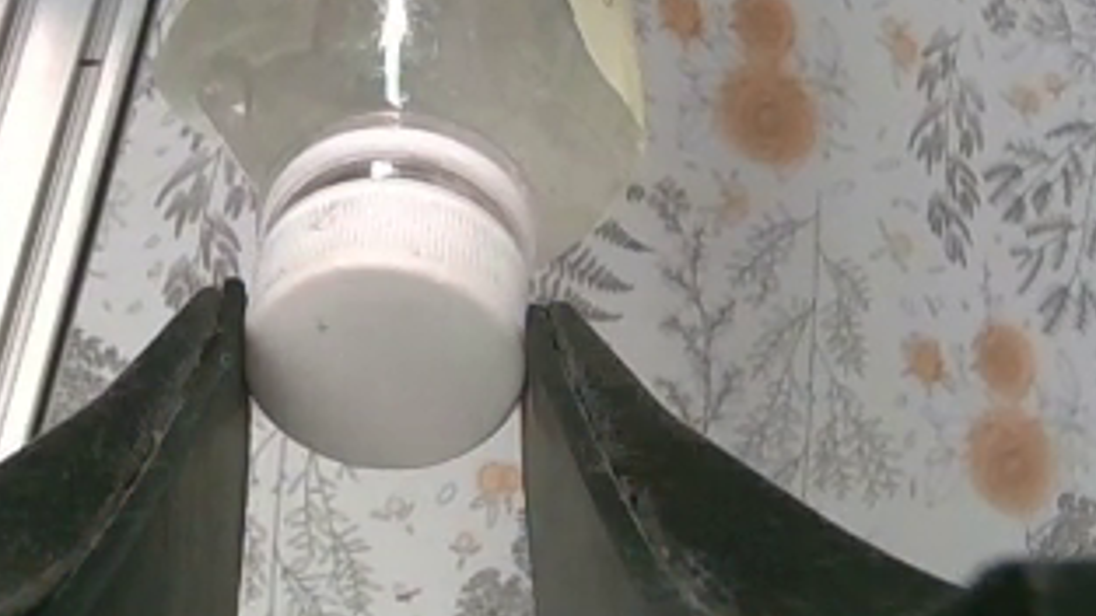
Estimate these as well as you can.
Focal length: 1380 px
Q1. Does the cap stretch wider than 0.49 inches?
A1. Yes

